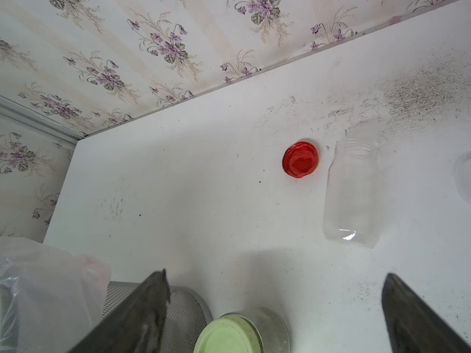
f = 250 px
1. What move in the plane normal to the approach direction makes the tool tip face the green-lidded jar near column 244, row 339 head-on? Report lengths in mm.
Slide 32 millimetres left and 206 millimetres down.
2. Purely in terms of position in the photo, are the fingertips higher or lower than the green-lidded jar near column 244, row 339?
The fingertips are higher in the photo.
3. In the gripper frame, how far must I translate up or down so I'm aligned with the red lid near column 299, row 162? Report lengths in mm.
Go 132 millimetres down.
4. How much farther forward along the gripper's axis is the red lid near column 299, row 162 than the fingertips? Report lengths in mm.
320 millimetres from the fingertips.
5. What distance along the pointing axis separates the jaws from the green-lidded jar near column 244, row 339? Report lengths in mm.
Estimated 89 millimetres.
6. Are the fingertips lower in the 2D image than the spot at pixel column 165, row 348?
No.
